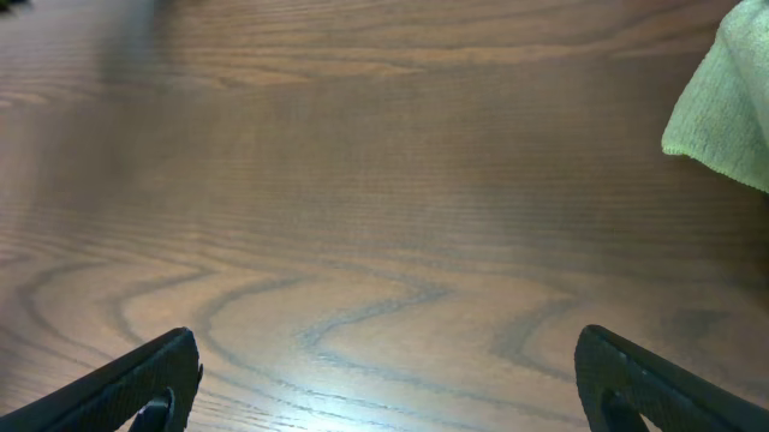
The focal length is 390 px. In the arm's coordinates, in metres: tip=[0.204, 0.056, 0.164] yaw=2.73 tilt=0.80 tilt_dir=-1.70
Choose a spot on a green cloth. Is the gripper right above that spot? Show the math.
Green cloth: at (716, 130)
Going straight down, the gripper lands at: (454, 351)
Gap right in the image ≈ 0.168 m
Gap up in the image ≈ 0.129 m
Image right, in the arm's axes = (cos(yaw), sin(yaw)) = (cos(2.73), sin(2.73)) = (-0.916, 0.400)
Image up, in the arm's axes = (-sin(yaw), cos(yaw)) = (-0.400, -0.916)
Move = gap right × image right + gap up × image up = 0.168 × (-0.916, 0.400) + 0.129 × (-0.400, -0.916) = (-0.205, -0.051) m
Goal = tip + move = (0.204, 0.056) + (-0.205, -0.051) = (-0.001, 0.005) m
Distance to move = √((-0.205)² + (-0.051)²) = 0.211 m
Lined up (within 0.02 m)? 0.211 ≥ 0.02, so no
